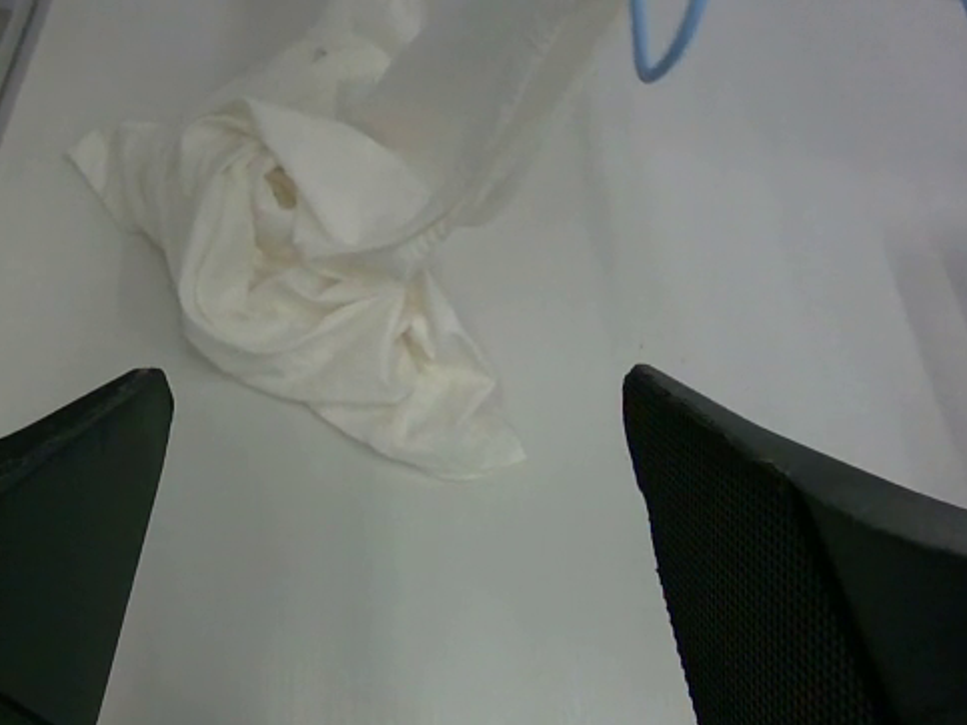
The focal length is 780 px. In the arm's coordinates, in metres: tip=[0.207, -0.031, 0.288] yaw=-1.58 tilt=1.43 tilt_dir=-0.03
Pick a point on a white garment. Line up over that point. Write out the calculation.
White garment: at (335, 305)
Where the gripper would land: (289, 618)
Gap right in the image ≈ 0.009 m
Gap up in the image ≈ 0.144 m
Image right, in the arm's axes = (cos(yaw), sin(yaw)) = (cos(-1.58), sin(-1.58)) = (-0.009, -1.000)
Image up, in the arm's axes = (-sin(yaw), cos(yaw)) = (1.000, -0.009)
Move = gap right × image right + gap up × image up = 0.009 × (-0.009, -1.000) + 0.144 × (1.000, -0.009) = (0.144, -0.010) m
Goal = tip + move = (0.207, -0.031) + (0.144, -0.010) = (0.351, -0.041) m
Distance to move = √(0.144² + (-0.010)²) = 0.144 m
Lined up already (within 0.02 m)? 0.144 ≥ 0.02, so no
